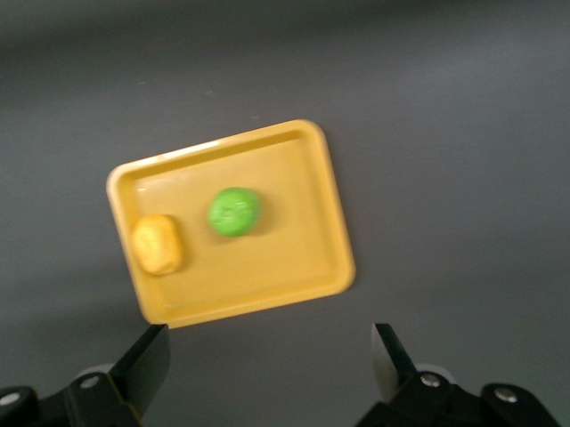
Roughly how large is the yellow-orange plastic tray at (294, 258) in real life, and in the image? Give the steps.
Actual span ≈ 33.0 cm
Opposite edges: (125, 252), (338, 201)
Span in pixels = √((338 - 125)² + (252 - 201)²) = 219 px
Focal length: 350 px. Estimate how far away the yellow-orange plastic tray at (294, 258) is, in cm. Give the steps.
Depth = focal length · actual span / span in pixels = 350 · 33.0 / 219 = 52.7 cm
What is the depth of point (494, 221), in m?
0.522
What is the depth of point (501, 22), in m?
0.492
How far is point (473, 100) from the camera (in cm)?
50.5
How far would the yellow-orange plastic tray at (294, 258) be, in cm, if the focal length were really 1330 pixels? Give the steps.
Depth = focal length · actual span / span in pixels = 1330 · 33.0 / 219 = 200.4 cm
